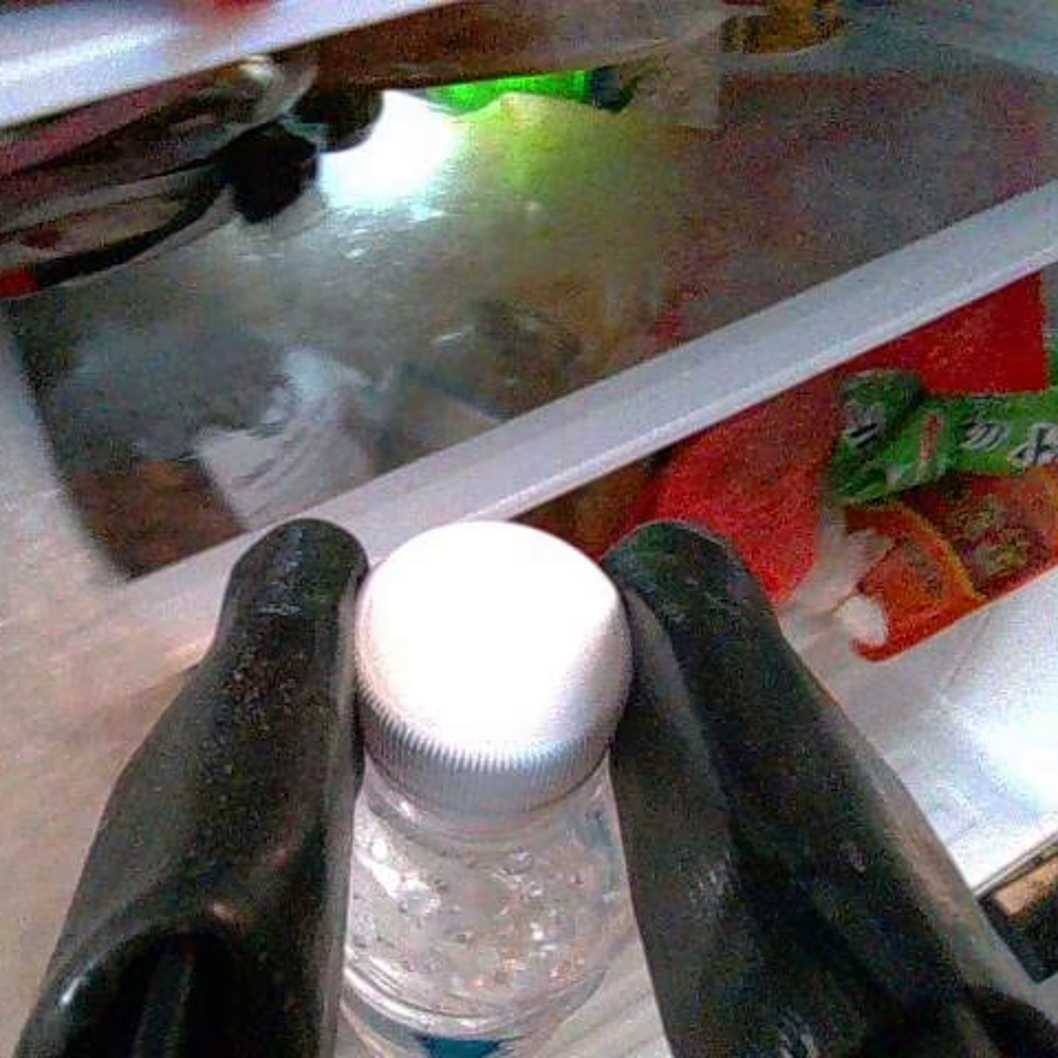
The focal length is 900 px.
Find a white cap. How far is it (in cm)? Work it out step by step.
Pixel: (492, 655)
Edge pixels: (492, 523), (492, 814)
Size in the image = 814 − 523 = 291 px
Actual size ≈ 2.8 cm
Distance from the camera = focal length × actual size / size in the image = 900 × 2.8 / 291 = 8.7 cm
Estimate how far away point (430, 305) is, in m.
0.44
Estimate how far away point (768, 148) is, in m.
0.47
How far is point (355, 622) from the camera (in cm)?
8.6
